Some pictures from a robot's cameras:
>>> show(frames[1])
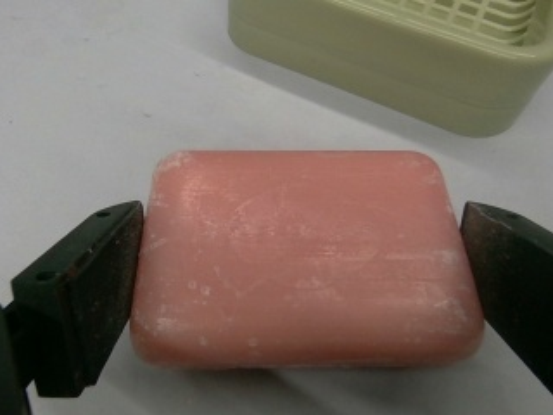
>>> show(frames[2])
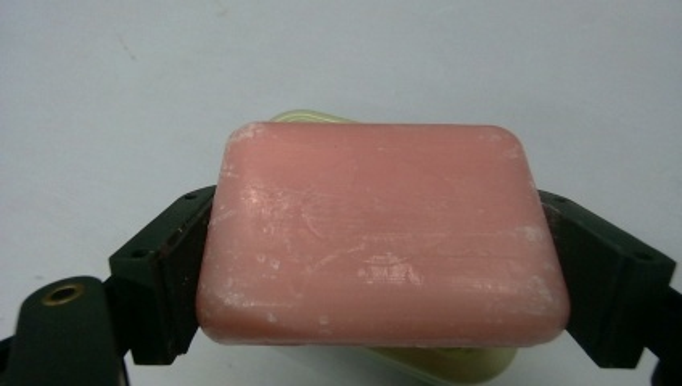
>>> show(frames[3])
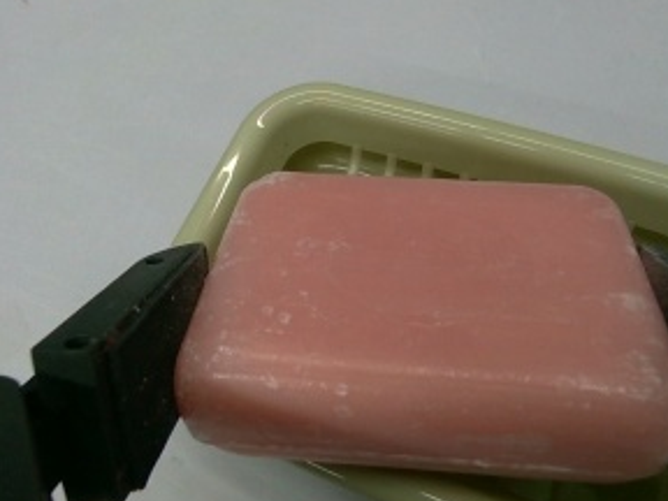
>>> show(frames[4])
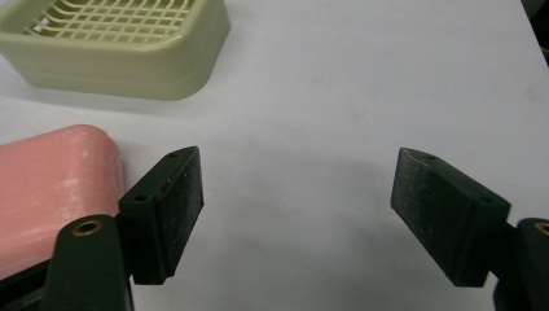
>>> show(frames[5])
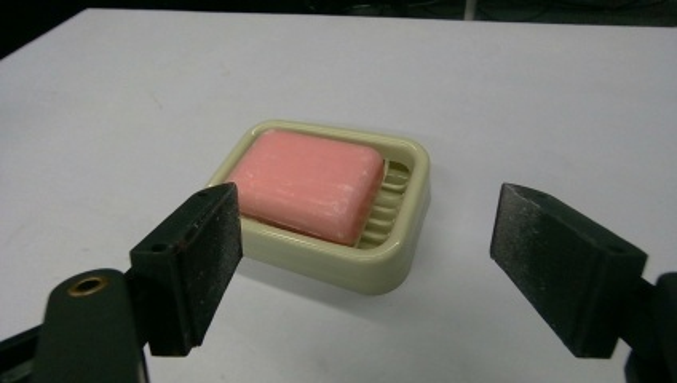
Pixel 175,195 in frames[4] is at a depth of 0.07 m.
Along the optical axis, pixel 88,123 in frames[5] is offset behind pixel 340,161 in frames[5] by 0.15 m.
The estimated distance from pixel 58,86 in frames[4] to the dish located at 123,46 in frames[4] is 0.06 m.
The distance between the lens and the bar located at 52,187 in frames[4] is 0.10 m.
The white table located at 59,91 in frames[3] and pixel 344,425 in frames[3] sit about 0.18 m from each other.
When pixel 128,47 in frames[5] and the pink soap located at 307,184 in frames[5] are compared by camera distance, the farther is pixel 128,47 in frames[5].
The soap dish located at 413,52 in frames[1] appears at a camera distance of 0.12 m.
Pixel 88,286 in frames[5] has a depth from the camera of 0.06 m.
